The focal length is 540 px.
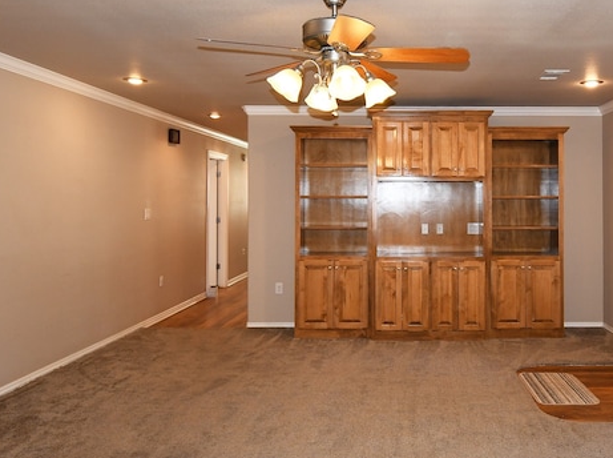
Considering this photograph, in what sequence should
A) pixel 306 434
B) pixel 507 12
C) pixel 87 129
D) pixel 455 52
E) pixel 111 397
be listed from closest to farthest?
pixel 455 52 → pixel 507 12 → pixel 306 434 → pixel 111 397 → pixel 87 129

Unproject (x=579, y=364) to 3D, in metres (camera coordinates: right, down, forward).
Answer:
(2.45, 1.21, 4.76)

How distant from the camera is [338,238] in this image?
6182 millimetres

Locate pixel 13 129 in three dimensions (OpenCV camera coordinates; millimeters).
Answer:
(-2226, -765, 4302)

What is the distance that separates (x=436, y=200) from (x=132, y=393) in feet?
12.0

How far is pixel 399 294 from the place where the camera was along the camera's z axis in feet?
18.3

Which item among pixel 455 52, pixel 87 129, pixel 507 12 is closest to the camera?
pixel 455 52

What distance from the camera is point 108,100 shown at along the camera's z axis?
5559 mm

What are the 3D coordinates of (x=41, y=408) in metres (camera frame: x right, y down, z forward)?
(-1.84, 1.24, 4.03)

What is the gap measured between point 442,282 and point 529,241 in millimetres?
1291

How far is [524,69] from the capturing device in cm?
422

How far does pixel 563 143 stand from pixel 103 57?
4464 mm

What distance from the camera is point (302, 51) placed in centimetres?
260

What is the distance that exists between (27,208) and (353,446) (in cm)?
311

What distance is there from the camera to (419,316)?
5.58m

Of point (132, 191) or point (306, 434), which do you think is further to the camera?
point (132, 191)

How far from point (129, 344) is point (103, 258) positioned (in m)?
0.90

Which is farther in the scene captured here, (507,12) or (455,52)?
(507,12)

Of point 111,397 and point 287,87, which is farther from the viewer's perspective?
point 111,397

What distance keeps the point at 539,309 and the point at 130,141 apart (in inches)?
187

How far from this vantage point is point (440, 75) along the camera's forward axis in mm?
4489

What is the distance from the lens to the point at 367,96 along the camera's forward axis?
2.63 m

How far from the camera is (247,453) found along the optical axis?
3273 mm
